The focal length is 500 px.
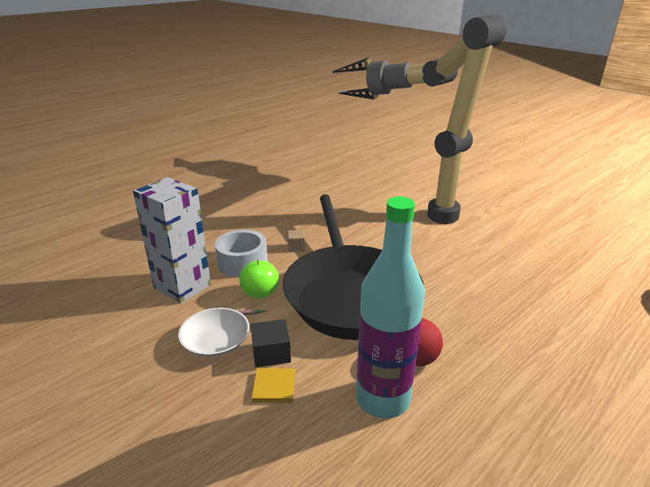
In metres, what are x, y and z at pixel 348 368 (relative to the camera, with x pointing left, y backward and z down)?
(-0.034, -0.746, 0.186)

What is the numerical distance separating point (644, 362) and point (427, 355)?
0.340 m

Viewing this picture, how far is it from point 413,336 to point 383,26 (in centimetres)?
350.8

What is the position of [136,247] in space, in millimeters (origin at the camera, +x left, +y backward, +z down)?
(389, -1037, 8)

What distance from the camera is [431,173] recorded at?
137.0cm

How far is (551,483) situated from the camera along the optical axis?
59.0 cm

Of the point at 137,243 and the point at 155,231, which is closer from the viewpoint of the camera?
the point at 155,231

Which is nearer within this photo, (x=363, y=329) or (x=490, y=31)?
(x=363, y=329)

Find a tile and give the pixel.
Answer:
[274,385]

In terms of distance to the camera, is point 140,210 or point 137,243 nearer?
point 140,210

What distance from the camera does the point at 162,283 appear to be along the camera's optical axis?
887 mm

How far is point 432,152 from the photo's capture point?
1.499 m

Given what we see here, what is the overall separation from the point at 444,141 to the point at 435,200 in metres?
0.147

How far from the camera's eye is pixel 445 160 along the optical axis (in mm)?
1067

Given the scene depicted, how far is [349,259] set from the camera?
0.959 meters

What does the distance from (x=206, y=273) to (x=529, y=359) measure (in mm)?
555

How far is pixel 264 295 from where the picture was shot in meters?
0.864

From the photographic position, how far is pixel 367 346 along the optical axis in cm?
62.0
